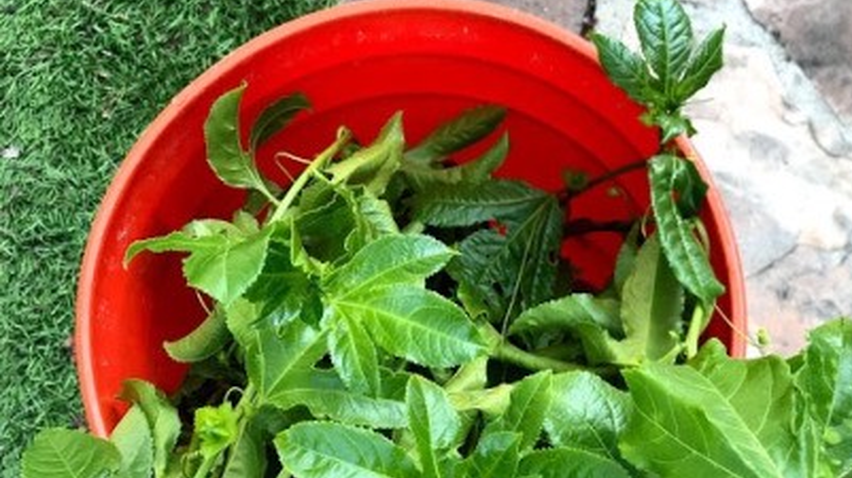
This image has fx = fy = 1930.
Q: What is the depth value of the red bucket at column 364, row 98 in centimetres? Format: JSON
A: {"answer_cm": 107.0}
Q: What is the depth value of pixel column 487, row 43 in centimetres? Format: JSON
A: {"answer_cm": 101.3}
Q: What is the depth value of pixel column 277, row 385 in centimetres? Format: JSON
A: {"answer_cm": 88.3}
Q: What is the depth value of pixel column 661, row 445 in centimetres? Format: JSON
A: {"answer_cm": 78.2}
